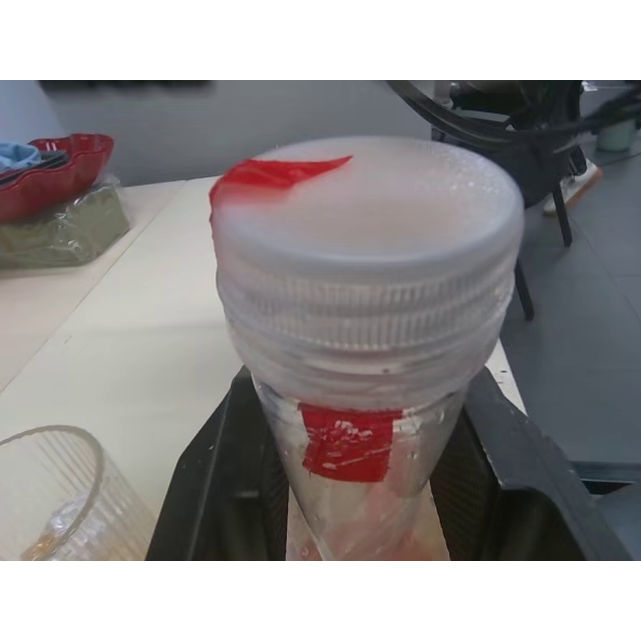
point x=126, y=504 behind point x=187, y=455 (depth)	0.101 metres
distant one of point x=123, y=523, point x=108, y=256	point x=108, y=256
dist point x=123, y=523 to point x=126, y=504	0.007 metres
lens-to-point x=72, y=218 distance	0.482 metres
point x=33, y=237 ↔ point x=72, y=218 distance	0.051 metres
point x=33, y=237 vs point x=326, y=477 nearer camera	point x=326, y=477
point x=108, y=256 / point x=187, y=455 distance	0.514 metres
